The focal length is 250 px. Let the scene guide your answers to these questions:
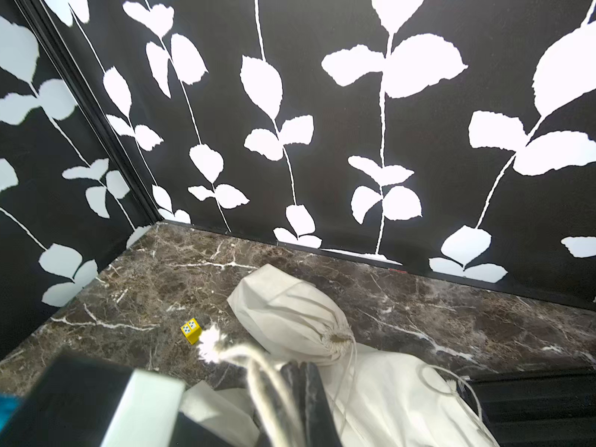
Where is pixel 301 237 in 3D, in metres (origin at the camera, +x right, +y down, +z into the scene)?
(0.009, 0.037, 0.679)

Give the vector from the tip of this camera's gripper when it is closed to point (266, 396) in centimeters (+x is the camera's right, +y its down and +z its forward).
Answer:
(-1.2, 1.2, 0.4)

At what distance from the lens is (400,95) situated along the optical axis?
0.401 metres

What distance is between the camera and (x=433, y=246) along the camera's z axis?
21.37 inches

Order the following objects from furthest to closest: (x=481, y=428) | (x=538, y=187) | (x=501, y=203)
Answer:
(x=501, y=203)
(x=538, y=187)
(x=481, y=428)

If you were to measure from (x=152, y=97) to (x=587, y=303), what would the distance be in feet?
3.193

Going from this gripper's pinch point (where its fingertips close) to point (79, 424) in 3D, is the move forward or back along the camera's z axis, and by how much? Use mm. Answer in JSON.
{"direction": "back", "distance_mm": 19}

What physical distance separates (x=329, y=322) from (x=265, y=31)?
17.19 inches

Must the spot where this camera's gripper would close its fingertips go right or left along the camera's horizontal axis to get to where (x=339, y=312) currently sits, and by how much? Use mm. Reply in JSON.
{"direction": "right", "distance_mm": 57}

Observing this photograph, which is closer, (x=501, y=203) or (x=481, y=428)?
(x=481, y=428)

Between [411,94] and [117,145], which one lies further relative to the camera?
[117,145]

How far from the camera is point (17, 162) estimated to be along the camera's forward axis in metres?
0.547

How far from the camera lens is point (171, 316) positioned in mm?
547

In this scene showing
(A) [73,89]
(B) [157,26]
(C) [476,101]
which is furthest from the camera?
(A) [73,89]

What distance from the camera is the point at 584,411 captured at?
0.336 metres

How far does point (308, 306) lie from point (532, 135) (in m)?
0.404

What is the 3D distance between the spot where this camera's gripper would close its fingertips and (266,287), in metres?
0.394

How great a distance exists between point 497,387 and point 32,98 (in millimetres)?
1025

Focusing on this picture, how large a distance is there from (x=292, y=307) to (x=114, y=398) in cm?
33.0

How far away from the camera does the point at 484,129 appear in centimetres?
38.7

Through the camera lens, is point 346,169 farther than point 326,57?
Yes

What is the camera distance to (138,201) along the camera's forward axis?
0.810 metres

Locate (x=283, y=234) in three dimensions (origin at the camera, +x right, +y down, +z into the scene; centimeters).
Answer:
(-4.1, 2.9, 69.7)

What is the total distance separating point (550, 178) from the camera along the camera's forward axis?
393 millimetres

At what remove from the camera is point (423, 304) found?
497mm

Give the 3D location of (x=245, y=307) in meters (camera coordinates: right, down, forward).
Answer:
(-0.090, 0.135, 0.423)

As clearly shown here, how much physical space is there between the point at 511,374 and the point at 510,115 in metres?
0.352
